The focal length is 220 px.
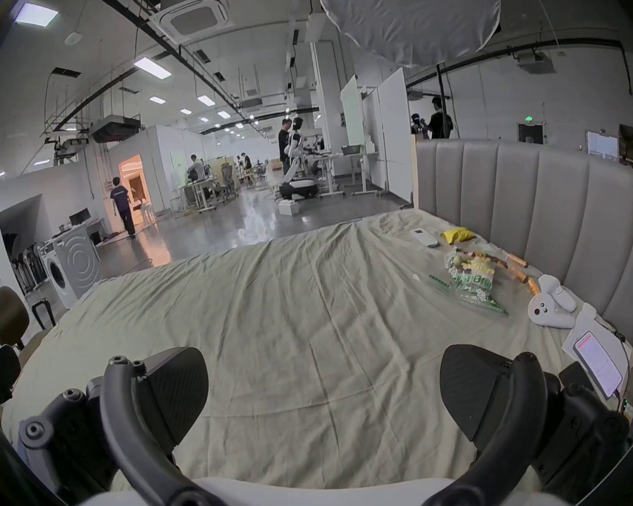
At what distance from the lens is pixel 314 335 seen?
0.436 meters

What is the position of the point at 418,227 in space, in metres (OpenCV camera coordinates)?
(0.422, -0.104, 0.828)

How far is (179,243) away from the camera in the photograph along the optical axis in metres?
3.111

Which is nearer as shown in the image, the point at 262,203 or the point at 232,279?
the point at 232,279

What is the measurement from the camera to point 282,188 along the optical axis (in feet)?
12.701

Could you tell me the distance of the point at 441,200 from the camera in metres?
0.819

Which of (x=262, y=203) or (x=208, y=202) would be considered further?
(x=208, y=202)

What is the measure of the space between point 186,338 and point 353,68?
6.839 metres

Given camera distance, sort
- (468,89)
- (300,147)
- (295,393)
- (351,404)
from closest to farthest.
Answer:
(351,404)
(295,393)
(300,147)
(468,89)

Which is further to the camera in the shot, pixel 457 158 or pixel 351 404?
pixel 457 158

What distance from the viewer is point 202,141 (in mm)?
6146

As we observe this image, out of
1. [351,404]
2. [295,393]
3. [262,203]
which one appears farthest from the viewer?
[262,203]

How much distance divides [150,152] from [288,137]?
16.516 feet

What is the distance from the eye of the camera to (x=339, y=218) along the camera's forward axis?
2721 millimetres

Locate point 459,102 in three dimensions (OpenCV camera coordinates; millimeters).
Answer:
(5271, -5590, 5589)

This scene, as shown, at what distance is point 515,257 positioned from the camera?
1.581 ft

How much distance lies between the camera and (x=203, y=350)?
0.421m

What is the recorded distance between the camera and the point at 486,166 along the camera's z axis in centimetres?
53.3

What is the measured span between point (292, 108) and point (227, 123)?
7.434 feet

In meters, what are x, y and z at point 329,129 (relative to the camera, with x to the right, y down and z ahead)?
(0.312, -3.199, 5.035)

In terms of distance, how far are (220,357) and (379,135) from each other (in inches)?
144.16

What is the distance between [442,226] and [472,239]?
0.160 meters

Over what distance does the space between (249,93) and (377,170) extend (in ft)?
19.232
